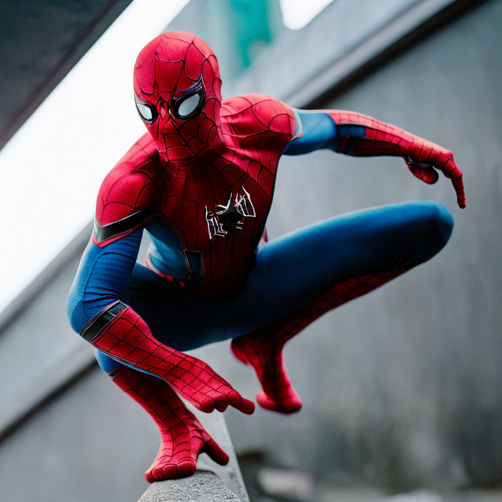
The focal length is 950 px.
the spider-man mask span across: 0.16 m
longest extent of the spider-man mask: 0.25 m
the spider-man mask depth: 1.81 m
